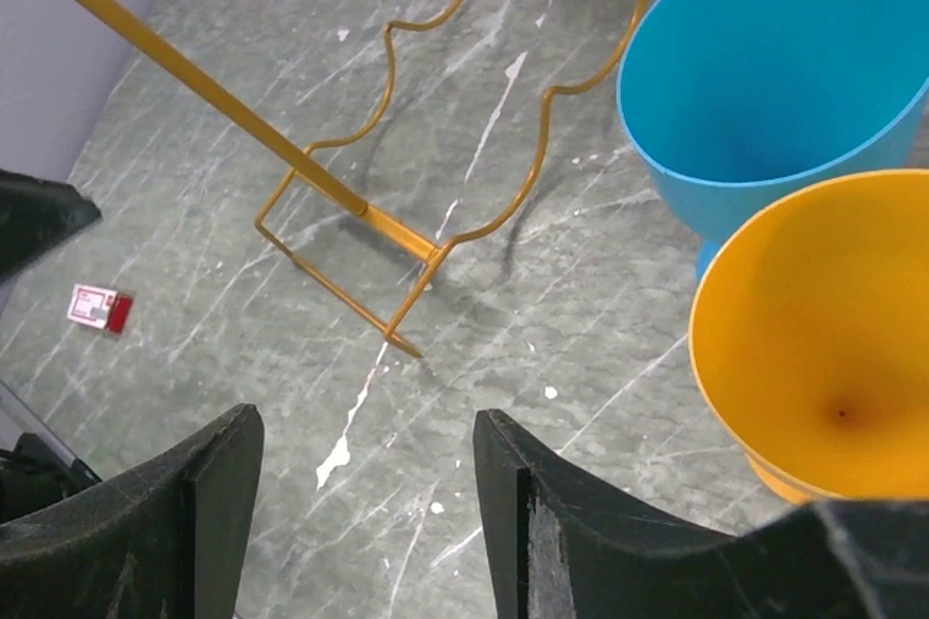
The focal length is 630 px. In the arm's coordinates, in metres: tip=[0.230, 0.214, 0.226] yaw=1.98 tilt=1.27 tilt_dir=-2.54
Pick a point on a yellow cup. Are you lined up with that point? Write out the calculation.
Yellow cup: pixel (840, 317)
Going straight down, the gripper lands at: (591, 501)
Gap right in the picture ≈ 0.110 m
Gap up in the picture ≈ 0.044 m
Picture right, in the arm's axes = (cos(yaw), sin(yaw)) = (cos(1.98), sin(1.98)) = (-0.398, 0.917)
Picture up, in the arm's axes = (-sin(yaw), cos(yaw)) = (-0.917, -0.398)
Move = gap right × picture right + gap up × picture up = 0.110 × (-0.398, 0.917) + 0.044 × (-0.917, -0.398) = (-0.084, 0.083) m
Target = tip + move = (0.230, 0.214) + (-0.084, 0.083) = (0.146, 0.297) m
Distance to move = √((-0.084)² + 0.083²) = 0.118 m
Lined up (within 0.02 m)? 0.118 ≥ 0.02, so no
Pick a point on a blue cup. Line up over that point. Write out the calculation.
Blue cup: pixel (772, 87)
Going straight down, the gripper lands at: (591, 501)
Gap right in the picture ≈ 0.107 m
Gap up in the picture ≈ 0.133 m
Picture right, in the arm's axes = (cos(yaw), sin(yaw)) = (cos(1.98), sin(1.98)) = (-0.398, 0.917)
Picture up, in the arm's axes = (-sin(yaw), cos(yaw)) = (-0.917, -0.398)
Move = gap right × picture right + gap up × picture up = 0.107 × (-0.398, 0.917) + 0.133 × (-0.917, -0.398) = (-0.165, 0.045) m
Target = tip + move = (0.230, 0.214) + (-0.165, 0.045) = (0.065, 0.259) m
Distance to move = √((-0.165)² + 0.045²) = 0.171 m
Lined up before moving (within 0.02 m)? 0.171 ≥ 0.02, so no
